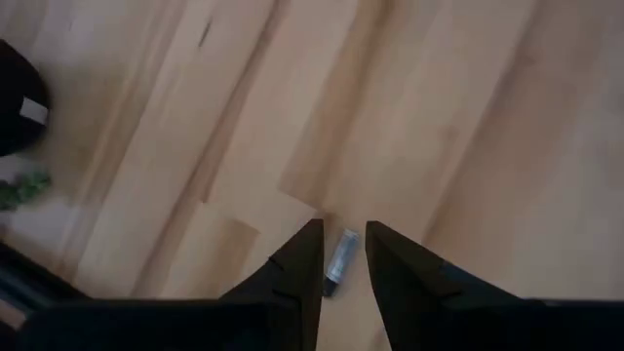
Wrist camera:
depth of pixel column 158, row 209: 21.5 centimeters
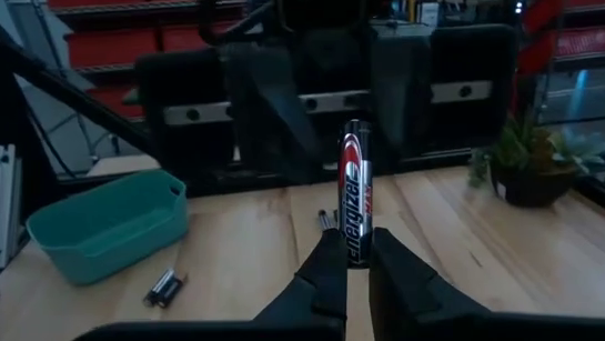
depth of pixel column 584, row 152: 39.0 centimeters
